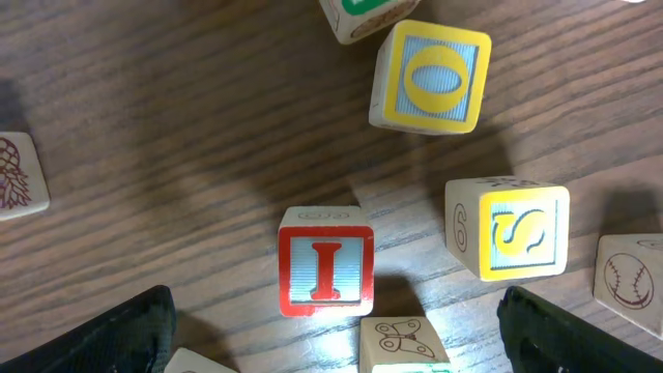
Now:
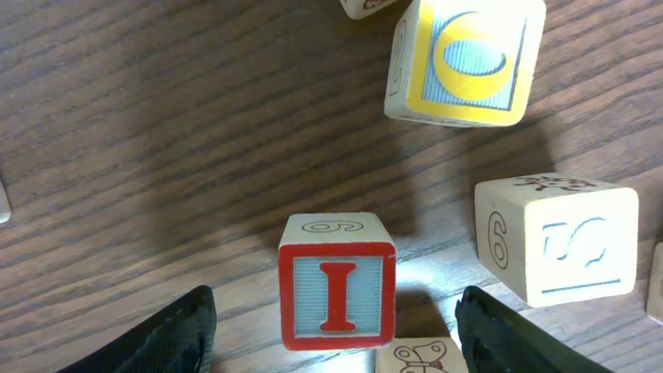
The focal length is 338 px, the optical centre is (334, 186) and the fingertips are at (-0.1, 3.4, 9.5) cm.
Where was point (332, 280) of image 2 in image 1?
[322, 256]
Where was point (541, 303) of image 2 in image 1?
[490, 278]
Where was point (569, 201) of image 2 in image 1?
[515, 194]
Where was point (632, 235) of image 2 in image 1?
[564, 225]
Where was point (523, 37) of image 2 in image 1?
[475, 64]
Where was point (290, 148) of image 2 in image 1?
[289, 150]
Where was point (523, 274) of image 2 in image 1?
[477, 253]
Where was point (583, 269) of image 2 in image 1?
[525, 252]
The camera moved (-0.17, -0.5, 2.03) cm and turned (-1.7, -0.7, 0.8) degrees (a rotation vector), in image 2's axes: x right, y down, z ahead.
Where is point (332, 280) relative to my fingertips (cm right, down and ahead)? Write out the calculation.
Same point in image 1: (322, 256)
Lens distortion: small
With the camera's turn undone = (322, 256) rotated by (1.7, 0.7, -0.8) degrees = (327, 246)
Disparity in y = 246 - 280 = -34 px
Pixels from centre = 246 - 186 = 60 px
Depth = (focal length * move down - pixels from centre * move ahead) / disparity = (338 * (-0.5) - 60 * 2.03) / (-34) = (-169 - 121.8) / (-34) = -290.8 / (-34) = 8.6 cm
Right of the camera = (x - centre x) * depth / focal length = (332 - 334) * 8.6 / 338 = -0.1 cm
Down from the camera = (y - centre y) * depth / focal length = (280 - 186) * 8.6 / 338 = 2.4 cm
Offset = (right, down, depth) - fingertips = (-0.1, 2.4, 8.6) - (-0.1, 3.4, 9.5) = (0.0, -1.0, -0.9) cm
Between the fingers? maybe
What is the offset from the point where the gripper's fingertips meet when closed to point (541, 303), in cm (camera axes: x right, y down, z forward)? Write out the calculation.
Same point in image 1: (490, 278)
Lens distortion: small
With the camera's turn undone = (490, 278) rotated by (1.7, 0.7, -0.8) degrees = (495, 266)
Disparity in x = 495 - 541 = -46 px
Pixels from centre = 495 - 334 = 161 px
Depth = (focal length * move right - pixels from centre * move ahead) / disparity = (338 * (-0.17) - 161 * 2.03) / (-46) = (-57.46 - 326.83) / (-46) = -384.29 / (-46) = 8.4 cm
Right of the camera = (x - centre x) * depth / focal length = (541 - 334) * 8.4 / 338 = 5.1 cm
Down from the camera = (y - centre y) * depth / focal length = (303 - 186) * 8.4 / 338 = 2.9 cm
Offset = (right, down, depth) - fingertips = (5.1, 2.9, 8.4) - (-0.1, 3.4, 9.5) = (5.2, -0.5, -1.1) cm
Between the fingers? no
